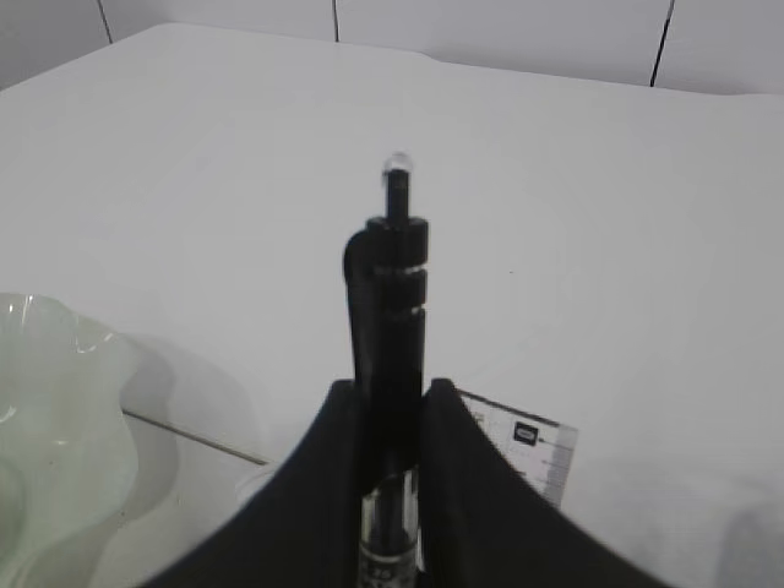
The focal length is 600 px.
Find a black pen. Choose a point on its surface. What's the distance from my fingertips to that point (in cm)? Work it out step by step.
Where the fingertips would meet: at (388, 397), depth: about 12.1 cm
Black pen: at (392, 282), depth: about 10.6 cm
Forward = object depth - fingertip depth = 10.6 - 12.1 = -1.5 cm
Right of the fingertips: about 0.1 cm
Down from the fingertips: about -2.3 cm
Distance = sqrt(forward^2 + right^2 + down^2) = sqrt((-1.5)^2 + 0.1^2 + (-2.3)^2) = 2.7 cm
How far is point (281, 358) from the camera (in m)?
0.358
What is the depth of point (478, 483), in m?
0.080
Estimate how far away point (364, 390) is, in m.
0.111
